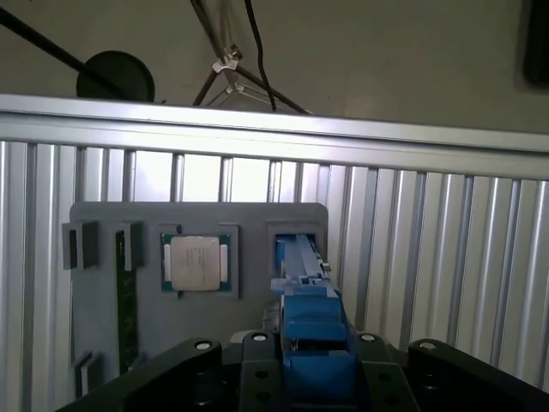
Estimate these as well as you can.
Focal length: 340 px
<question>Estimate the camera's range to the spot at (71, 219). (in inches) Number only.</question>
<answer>10.4</answer>
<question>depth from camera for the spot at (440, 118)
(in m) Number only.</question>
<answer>1.088</answer>
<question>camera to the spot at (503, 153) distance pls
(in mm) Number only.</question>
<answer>293</answer>
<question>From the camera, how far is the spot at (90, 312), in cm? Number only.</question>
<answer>26.9</answer>
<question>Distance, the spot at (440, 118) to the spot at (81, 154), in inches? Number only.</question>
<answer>43.1</answer>
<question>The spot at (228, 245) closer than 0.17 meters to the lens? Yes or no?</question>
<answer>no</answer>
